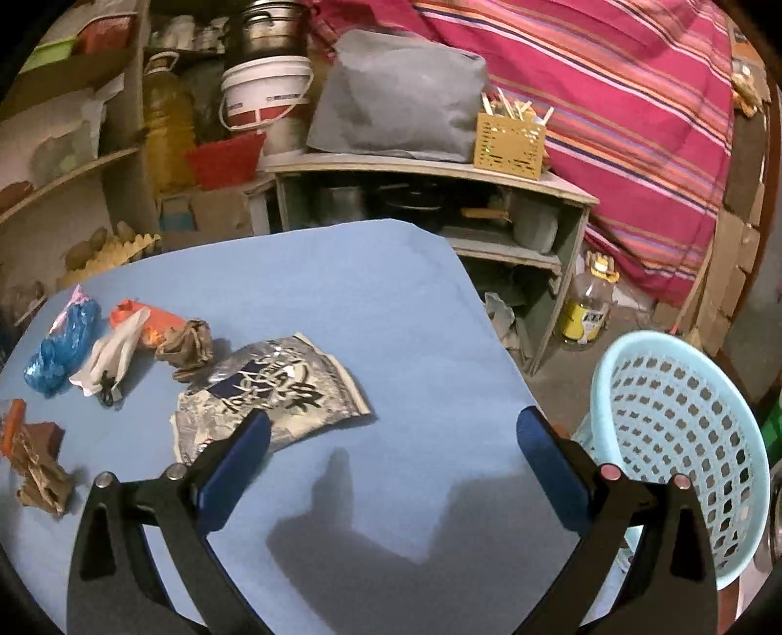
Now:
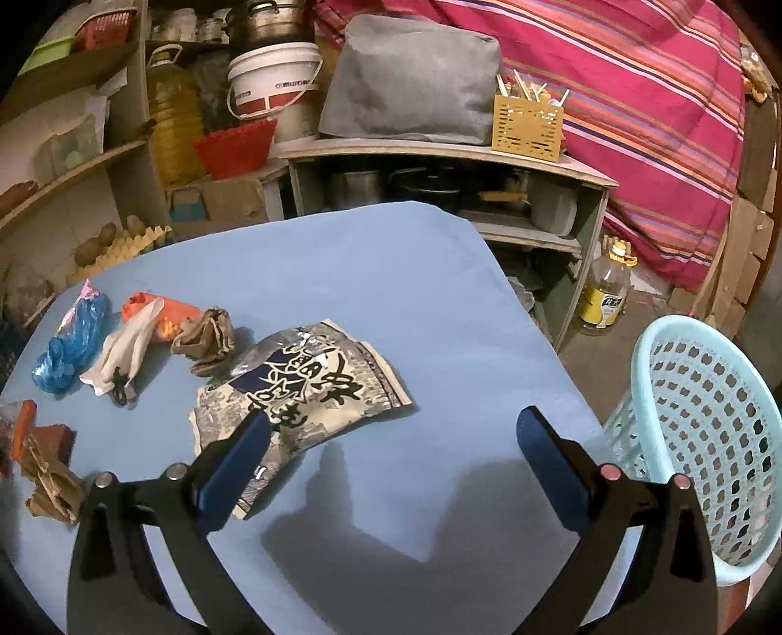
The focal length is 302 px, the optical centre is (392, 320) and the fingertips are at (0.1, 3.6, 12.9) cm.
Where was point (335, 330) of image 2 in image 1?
[304, 343]
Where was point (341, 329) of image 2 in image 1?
[310, 343]
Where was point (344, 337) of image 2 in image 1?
[311, 350]
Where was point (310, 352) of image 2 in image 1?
[280, 363]
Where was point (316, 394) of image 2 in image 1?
[282, 401]
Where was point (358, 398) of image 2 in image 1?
[320, 407]
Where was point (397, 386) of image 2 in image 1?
[357, 396]
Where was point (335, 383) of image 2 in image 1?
[298, 392]
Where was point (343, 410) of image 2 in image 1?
[306, 417]
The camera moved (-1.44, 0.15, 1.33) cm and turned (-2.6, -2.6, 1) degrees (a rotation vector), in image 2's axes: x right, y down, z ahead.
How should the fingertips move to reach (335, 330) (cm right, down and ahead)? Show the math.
In image 1: (304, 343)
Lens distortion: too large to triangulate
Depth ≈ 19.0 cm
Right of the camera = (x - centre x) × depth / focal length = (335 - 392) × 19.0 / 302 = -3.6 cm
Down from the camera = (y - centre y) × depth / focal length = (330 - 320) × 19.0 / 302 = 0.6 cm
Offset = (right, down, depth) - fingertips = (-3.6, 0.6, 19.0) - (0.1, 3.6, 12.9) = (-3.7, -3.0, 6.1) cm
Is that point where the fingertips would close? no
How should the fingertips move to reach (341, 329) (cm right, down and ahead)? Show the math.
In image 1: (310, 343)
Lens distortion: too large to triangulate
Depth ≈ 20.1 cm
Right of the camera = (x - centre x) × depth / focal length = (341 - 392) × 20.1 / 302 = -3.4 cm
Down from the camera = (y - centre y) × depth / focal length = (329 - 320) × 20.1 / 302 = 0.6 cm
Offset = (right, down, depth) - fingertips = (-3.4, 0.6, 20.1) - (0.1, 3.6, 12.9) = (-3.5, -3.0, 7.2) cm
Is that point where the fingertips would close? no
